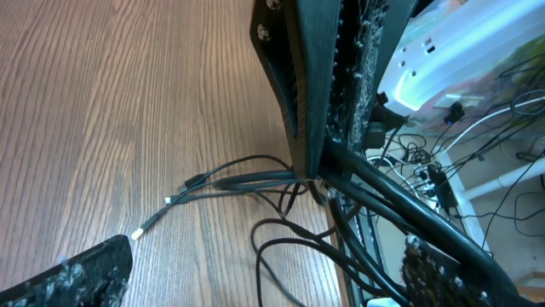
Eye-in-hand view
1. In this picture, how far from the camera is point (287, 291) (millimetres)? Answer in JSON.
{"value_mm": 367}
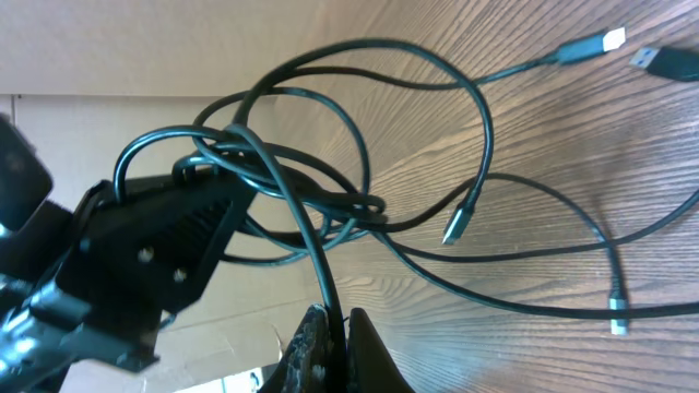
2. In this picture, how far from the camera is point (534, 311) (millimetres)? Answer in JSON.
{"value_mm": 323}
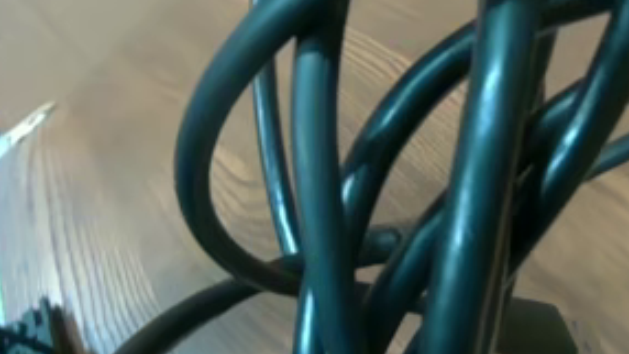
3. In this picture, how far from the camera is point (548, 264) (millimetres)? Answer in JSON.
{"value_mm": 390}
